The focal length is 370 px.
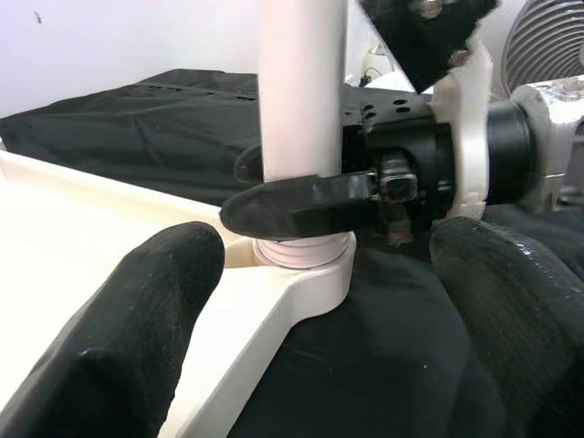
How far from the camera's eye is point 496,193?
0.154 meters

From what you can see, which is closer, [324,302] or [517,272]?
[517,272]

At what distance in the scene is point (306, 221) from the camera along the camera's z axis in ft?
0.494

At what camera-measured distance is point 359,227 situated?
155mm

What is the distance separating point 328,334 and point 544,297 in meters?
0.153

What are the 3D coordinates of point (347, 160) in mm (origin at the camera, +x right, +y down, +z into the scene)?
(24, -27, 175)

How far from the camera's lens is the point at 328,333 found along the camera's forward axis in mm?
205

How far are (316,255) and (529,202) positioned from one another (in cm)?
9.7

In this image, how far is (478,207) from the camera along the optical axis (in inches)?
5.85

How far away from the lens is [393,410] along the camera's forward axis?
168 mm

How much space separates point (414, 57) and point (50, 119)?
0.439m

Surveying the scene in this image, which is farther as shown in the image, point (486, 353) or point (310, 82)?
point (310, 82)

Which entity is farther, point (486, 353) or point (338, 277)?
point (338, 277)

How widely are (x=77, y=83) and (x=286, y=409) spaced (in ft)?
1.785

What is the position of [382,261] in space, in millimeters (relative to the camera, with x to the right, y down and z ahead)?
(58, 29, 247)

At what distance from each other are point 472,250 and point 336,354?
0.131 meters

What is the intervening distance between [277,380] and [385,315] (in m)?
0.071

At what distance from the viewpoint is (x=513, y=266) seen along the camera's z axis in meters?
0.069

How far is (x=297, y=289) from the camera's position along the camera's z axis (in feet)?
0.615

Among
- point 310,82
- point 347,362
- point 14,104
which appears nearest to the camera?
point 310,82

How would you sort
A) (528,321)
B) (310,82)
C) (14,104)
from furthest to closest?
1. (14,104)
2. (310,82)
3. (528,321)

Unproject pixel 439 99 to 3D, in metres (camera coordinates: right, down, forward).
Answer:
(0.056, -0.046, 0.143)

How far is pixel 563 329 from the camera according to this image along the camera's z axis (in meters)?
0.058
